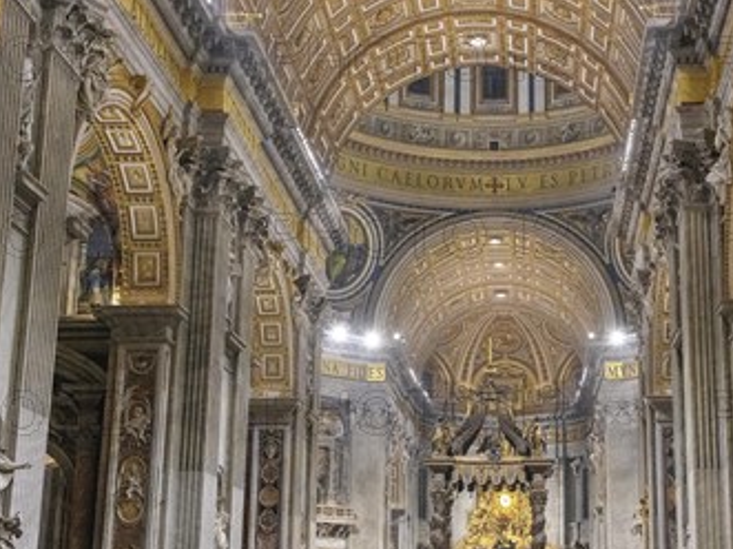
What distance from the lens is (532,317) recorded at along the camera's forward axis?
52908 mm

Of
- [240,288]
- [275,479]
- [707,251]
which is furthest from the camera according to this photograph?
[275,479]

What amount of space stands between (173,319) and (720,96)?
860 centimetres

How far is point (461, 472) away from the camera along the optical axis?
4310 centimetres

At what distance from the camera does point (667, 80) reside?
68.3 feet

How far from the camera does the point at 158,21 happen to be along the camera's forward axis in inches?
754

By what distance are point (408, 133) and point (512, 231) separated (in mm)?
4527

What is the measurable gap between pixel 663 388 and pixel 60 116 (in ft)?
55.8

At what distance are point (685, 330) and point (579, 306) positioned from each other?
27019 millimetres

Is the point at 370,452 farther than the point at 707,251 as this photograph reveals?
Yes

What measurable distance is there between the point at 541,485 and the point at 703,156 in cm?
2534

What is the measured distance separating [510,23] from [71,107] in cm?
1740

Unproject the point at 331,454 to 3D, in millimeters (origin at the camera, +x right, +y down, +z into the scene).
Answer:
(-1119, 5757, 42328)

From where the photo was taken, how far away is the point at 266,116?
2365 centimetres

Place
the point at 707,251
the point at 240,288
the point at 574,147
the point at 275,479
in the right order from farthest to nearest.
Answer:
the point at 574,147
the point at 275,479
the point at 240,288
the point at 707,251

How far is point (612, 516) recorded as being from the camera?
43168mm

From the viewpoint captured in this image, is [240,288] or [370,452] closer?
[240,288]

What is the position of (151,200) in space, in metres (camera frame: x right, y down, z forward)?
(-3.14, -1.09, 19.78)

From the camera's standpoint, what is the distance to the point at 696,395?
757 inches

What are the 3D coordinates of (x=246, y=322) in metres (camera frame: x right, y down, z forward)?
(-2.05, 0.82, 23.09)

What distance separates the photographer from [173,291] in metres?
19.8

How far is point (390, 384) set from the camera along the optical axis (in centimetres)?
4454

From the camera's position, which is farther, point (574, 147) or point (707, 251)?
point (574, 147)
